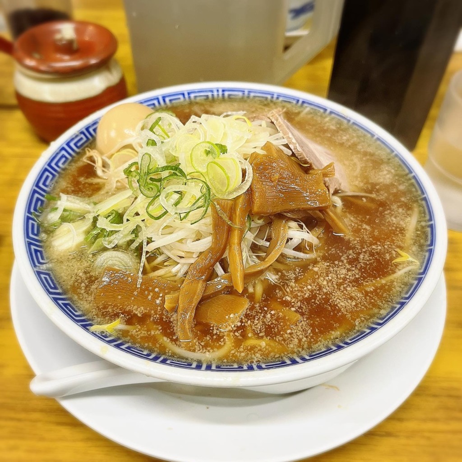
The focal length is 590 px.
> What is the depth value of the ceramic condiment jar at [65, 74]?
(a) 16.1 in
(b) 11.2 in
a
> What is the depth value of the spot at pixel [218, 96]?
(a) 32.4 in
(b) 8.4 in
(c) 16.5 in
c
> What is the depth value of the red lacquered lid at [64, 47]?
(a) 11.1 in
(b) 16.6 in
b
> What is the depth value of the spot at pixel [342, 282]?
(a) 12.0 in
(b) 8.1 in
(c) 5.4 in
a
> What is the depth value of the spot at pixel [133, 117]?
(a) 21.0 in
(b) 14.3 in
b
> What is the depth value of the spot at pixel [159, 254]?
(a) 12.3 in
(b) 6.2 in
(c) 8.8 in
a
